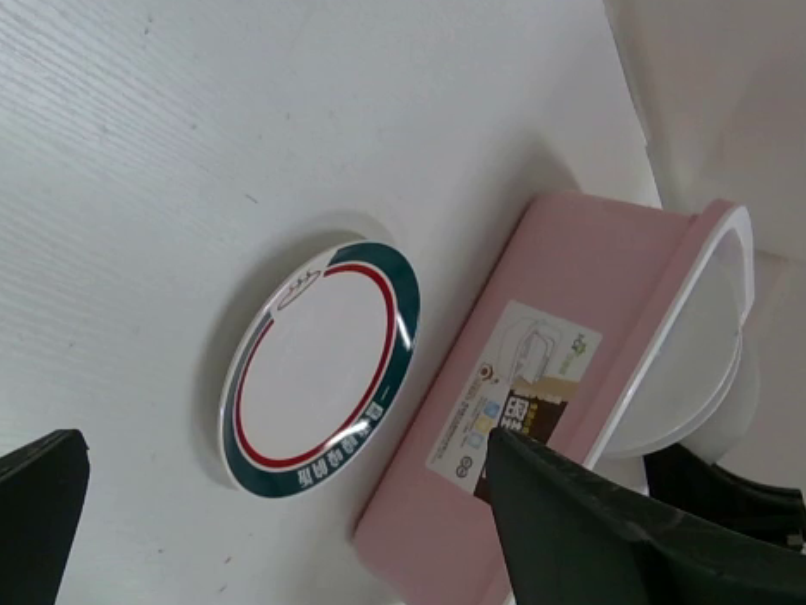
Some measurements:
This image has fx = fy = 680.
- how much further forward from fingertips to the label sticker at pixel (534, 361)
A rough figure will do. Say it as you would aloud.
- ten inches
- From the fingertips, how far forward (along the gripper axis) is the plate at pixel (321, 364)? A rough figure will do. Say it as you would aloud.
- eight inches
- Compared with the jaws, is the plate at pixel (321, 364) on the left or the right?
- right
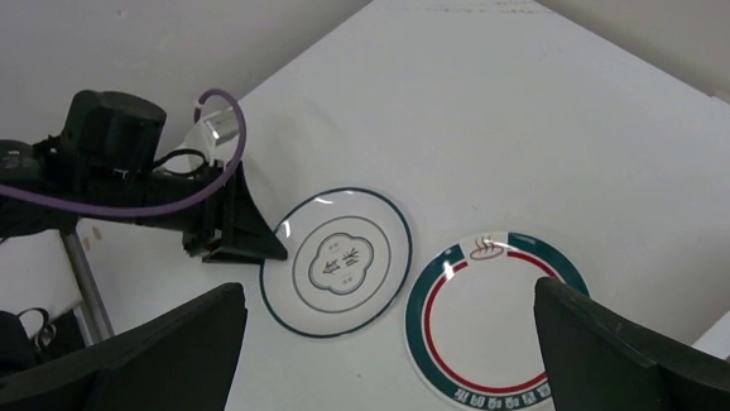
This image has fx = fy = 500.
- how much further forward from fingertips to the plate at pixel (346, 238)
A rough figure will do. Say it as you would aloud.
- eleven inches
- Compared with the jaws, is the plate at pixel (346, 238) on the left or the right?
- left
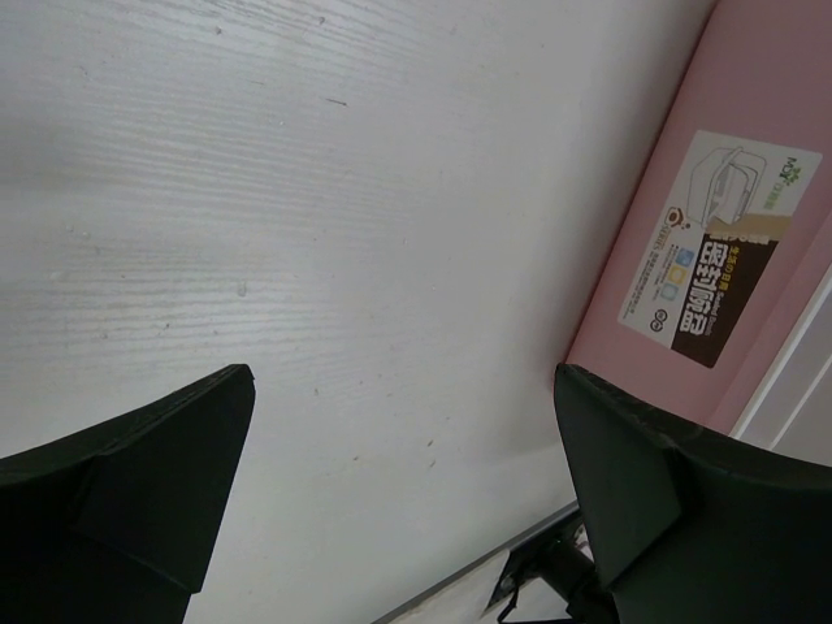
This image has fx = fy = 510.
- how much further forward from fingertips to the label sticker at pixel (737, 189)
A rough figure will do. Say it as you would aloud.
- eight inches
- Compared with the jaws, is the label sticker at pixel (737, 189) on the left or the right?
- right
